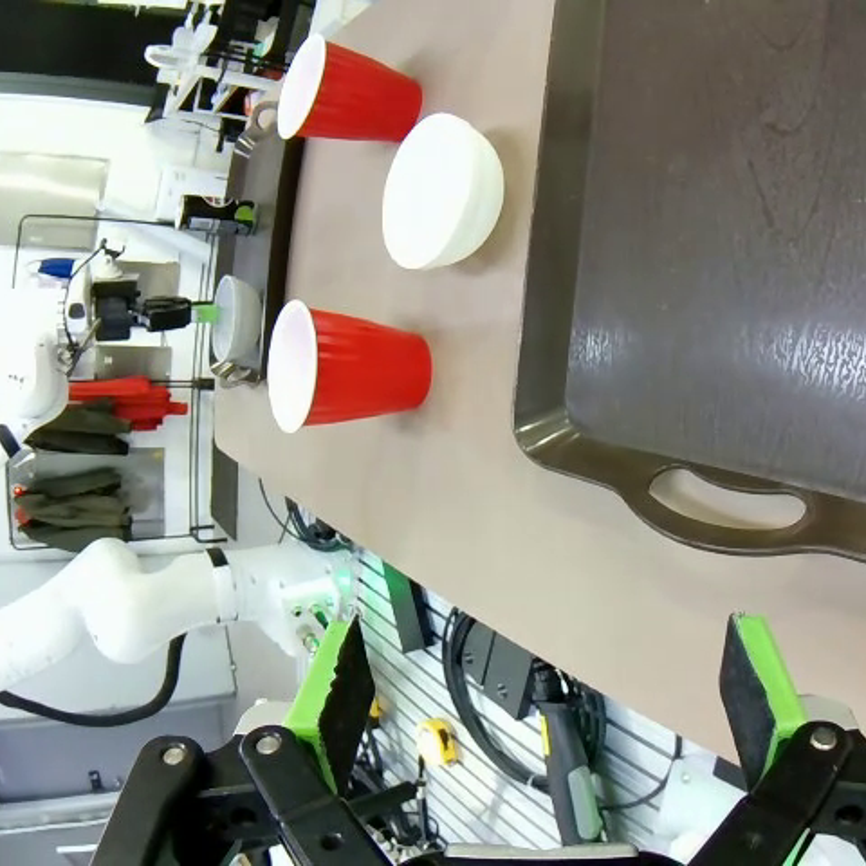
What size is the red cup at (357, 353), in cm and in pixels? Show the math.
Real size ≈ 12.8 cm
Endpoints: (268, 371), (424, 341)
Size in the image = sqrt((424 - 268)^2 + (371 - 341)^2) = 159 px
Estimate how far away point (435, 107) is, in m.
0.504
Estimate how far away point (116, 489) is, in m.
3.401
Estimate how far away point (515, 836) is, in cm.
66.6
